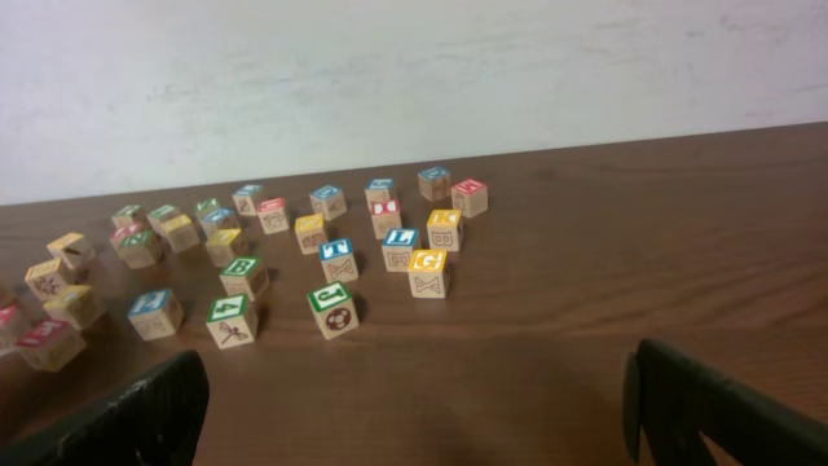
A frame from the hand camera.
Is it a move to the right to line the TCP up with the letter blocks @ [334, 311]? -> No
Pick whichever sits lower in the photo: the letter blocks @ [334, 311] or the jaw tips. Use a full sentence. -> The jaw tips are lower in the photo.
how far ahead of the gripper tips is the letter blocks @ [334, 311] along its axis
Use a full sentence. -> Looking down the gripper's axis, the fingertips are behind the letter blocks @ [334, 311] by 201 mm.
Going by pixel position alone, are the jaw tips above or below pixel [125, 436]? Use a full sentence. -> In the photo, the jaw tips are above pixel [125, 436].
